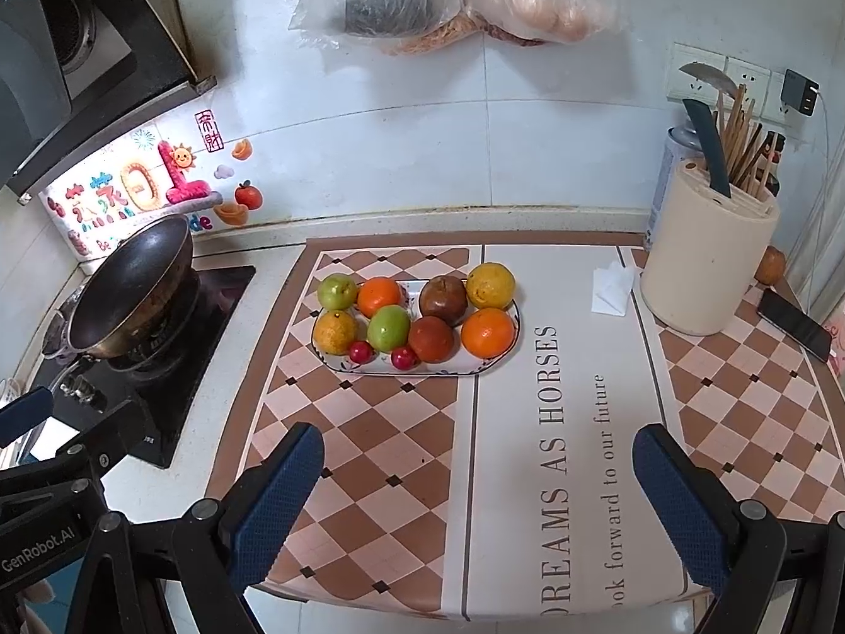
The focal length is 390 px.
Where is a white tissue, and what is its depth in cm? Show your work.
Position in the image: (610, 285)
Edge pixels: (592, 283), (630, 293)
Apparent size = sqrt((630 - 592)^2 + (293 - 283)^2) = 39 px
True size: about 5.7 cm
Distance from the camera = focal length * true size / apparent size = 390 * 5.7 / 39 = 57.0 cm
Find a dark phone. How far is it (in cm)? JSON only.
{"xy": [779, 311], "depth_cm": 49.5}
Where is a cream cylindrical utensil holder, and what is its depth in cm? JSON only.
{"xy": [712, 239], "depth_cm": 38.3}
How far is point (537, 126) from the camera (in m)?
0.519
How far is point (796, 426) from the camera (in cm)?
37.7
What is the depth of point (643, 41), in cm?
39.6
